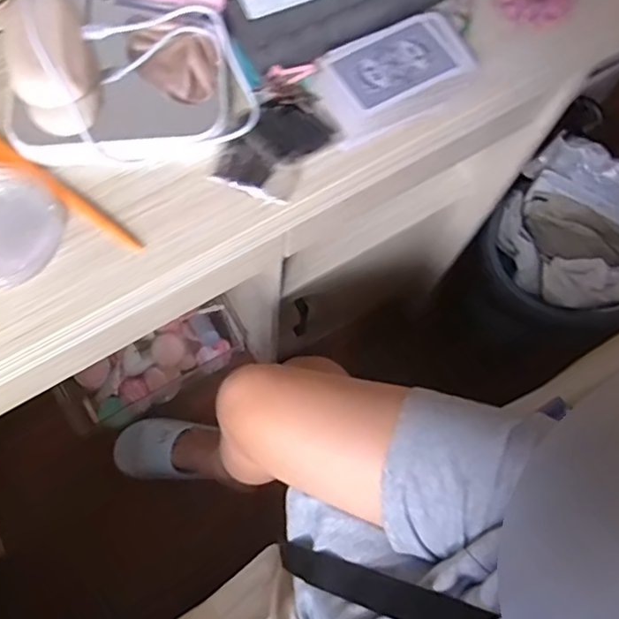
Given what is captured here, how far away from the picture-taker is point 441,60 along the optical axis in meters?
0.41

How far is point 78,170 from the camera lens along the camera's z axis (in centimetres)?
38.5

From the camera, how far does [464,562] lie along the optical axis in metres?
0.46

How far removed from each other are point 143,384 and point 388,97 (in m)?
0.74

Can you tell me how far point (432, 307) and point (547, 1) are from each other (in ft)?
2.58

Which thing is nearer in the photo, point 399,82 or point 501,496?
point 399,82

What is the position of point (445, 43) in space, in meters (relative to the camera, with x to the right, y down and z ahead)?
(0.093, -0.184, 0.420)

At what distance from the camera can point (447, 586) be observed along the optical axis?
461mm

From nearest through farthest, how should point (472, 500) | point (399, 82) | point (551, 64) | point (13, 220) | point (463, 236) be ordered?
point (13, 220)
point (399, 82)
point (472, 500)
point (551, 64)
point (463, 236)

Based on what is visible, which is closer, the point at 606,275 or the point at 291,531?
the point at 291,531

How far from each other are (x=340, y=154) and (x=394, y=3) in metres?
0.12

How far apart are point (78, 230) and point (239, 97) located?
0.15 metres

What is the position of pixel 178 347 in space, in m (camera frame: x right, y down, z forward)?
(-0.237, 0.069, 1.016)

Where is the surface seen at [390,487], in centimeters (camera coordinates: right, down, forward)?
(6.7, 15.1, 49.1)

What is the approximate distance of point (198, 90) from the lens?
0.50 meters

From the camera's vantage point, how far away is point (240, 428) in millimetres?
532

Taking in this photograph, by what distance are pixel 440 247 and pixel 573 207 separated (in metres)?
0.20

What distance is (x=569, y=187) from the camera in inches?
35.99

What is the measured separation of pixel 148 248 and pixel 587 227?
2.417 ft

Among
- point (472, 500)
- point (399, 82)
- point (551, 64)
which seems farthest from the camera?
point (551, 64)

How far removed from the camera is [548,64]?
1.786 feet

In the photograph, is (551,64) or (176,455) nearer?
(551,64)

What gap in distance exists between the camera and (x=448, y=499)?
1.580 feet
